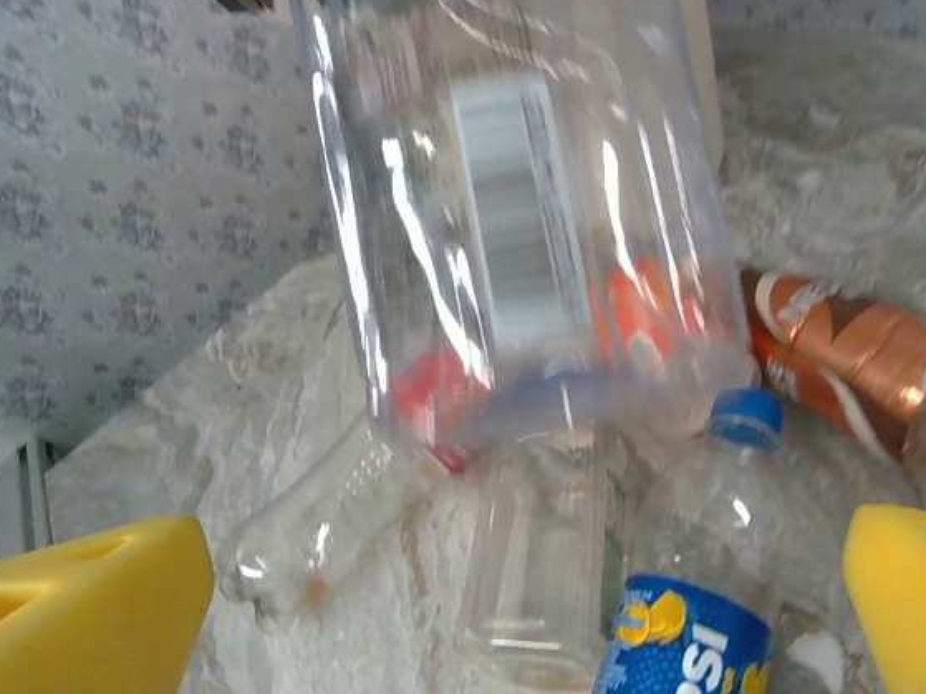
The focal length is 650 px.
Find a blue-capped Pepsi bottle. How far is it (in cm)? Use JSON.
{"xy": [701, 603], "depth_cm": 22.1}
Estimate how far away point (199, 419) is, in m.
0.509
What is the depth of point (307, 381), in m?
0.488
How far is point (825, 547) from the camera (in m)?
0.272
